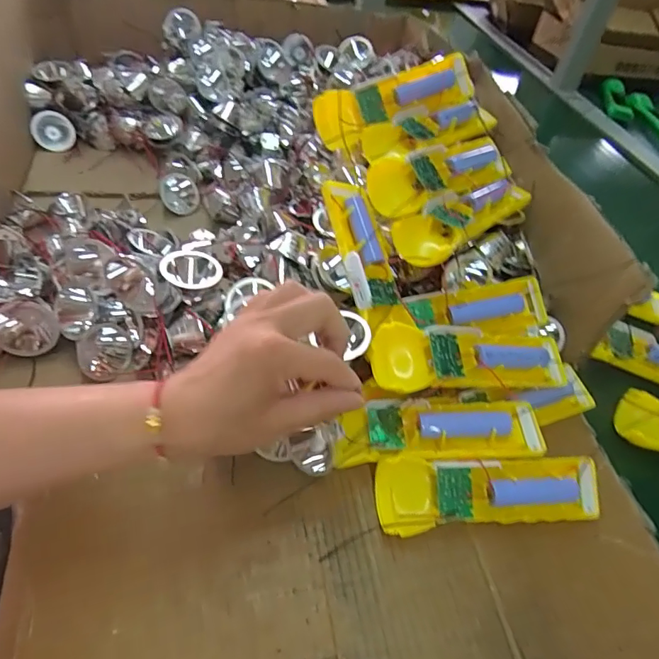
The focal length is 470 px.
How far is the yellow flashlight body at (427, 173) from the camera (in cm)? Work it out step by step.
Opposite edges: (368, 197), (496, 146)
Actual size ≈ 12.6 cm
Size in the image = √((496 − 368)² + (197 − 146)²) = 138 px
Depth = focal length × actual size / size in the image = 470 × 12.6 / 138 = 42.9 cm
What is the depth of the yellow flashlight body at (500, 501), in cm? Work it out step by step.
Opposite edges: (374, 499), (597, 478)
Actual size ≈ 15.8 cm
Size in the image = √((597 − 374)² + (499 − 478)²) = 224 px
Depth = focal length × actual size / size in the image = 470 × 15.8 / 224 = 33.2 cm
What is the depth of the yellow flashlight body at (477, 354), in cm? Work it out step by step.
Opposite edges: (367, 358), (561, 358)
Actual size ≈ 14.6 cm
Size in the image = 561 − 367 = 194 px
Depth = focal length × actual size / size in the image = 470 × 14.6 / 194 = 35.4 cm
